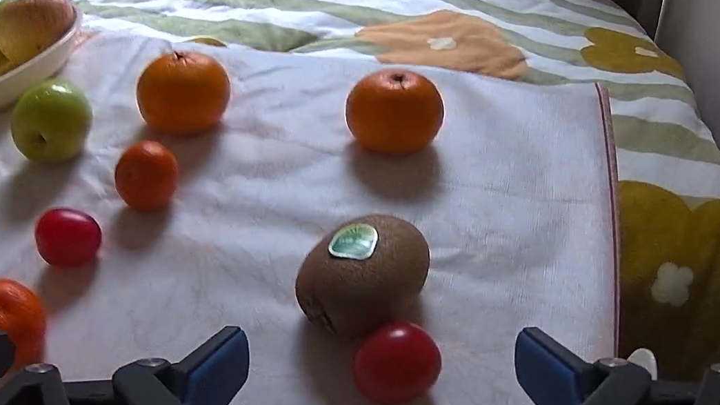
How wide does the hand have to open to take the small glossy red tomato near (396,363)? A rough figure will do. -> 33mm
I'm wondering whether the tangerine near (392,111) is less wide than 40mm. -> No
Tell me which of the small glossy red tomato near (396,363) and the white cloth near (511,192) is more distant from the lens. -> The white cloth
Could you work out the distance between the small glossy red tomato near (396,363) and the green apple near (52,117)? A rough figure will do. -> 238mm
